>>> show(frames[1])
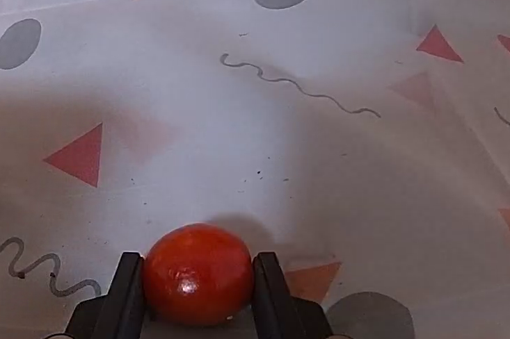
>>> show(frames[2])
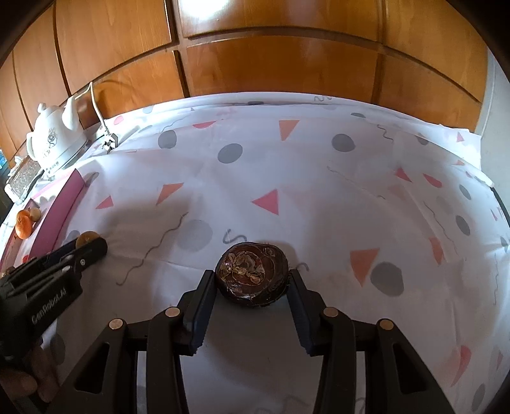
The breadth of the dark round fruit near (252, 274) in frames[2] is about 4.3 centimetres.
